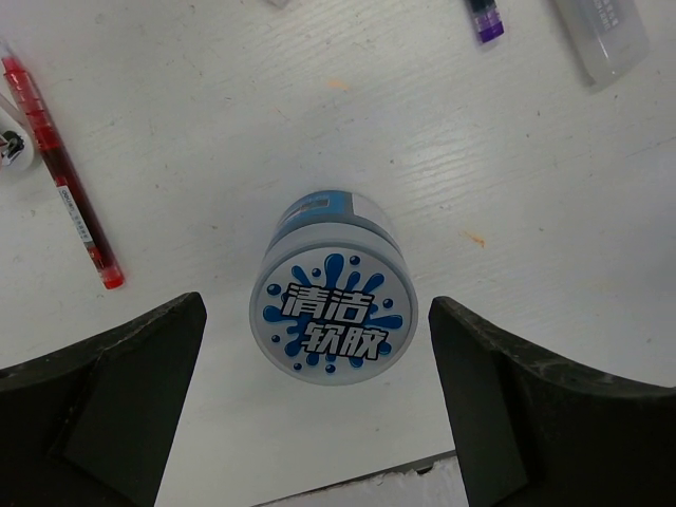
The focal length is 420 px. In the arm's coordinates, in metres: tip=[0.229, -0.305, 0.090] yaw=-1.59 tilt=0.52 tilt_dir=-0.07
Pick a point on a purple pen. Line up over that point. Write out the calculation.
Purple pen: pixel (491, 29)
Going straight down, the gripper lands at: (315, 298)
Gap right in the image ≈ 0.075 m
Gap up in the image ≈ 0.097 m
Image right, in the arm's axes = (cos(yaw), sin(yaw)) = (cos(-1.59), sin(-1.59)) = (-0.019, -1.000)
Image up, in the arm's axes = (-sin(yaw), cos(yaw)) = (1.000, -0.019)
Move = gap right * image right + gap up * image up = 0.075 * (-0.019, -1.000) + 0.097 * (1.000, -0.019) = (0.096, -0.077) m
Goal = tip + move = (0.229, -0.305) + (0.096, -0.077) = (0.325, -0.382) m
Distance to move = sqrt(0.096^2 + (-0.077)^2) = 0.123 m
Already lined up (within 0.02 m)? 0.123 >= 0.02, so no
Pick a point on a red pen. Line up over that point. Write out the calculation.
Red pen: pixel (26, 95)
Going straight down, the gripper lands at: (315, 298)
Gap right in the image ≈ -0.132 m
Gap up in the image ≈ 0.072 m
Image right, in the arm's axes = (cos(yaw), sin(yaw)) = (cos(-1.59), sin(-1.59)) = (-0.019, -1.000)
Image up, in the arm's axes = (-sin(yaw), cos(yaw)) = (1.000, -0.019)
Move = gap right * image right + gap up * image up = -0.132 * (-0.019, -1.000) + 0.072 * (1.000, -0.019) = (0.075, 0.131) m
Goal = tip + move = (0.229, -0.305) + (0.075, 0.131) = (0.304, -0.174) m
Distance to move = sqrt(0.075^2 + 0.131^2) = 0.151 m
Already lined up (within 0.02 m)? 0.151 >= 0.02, so no
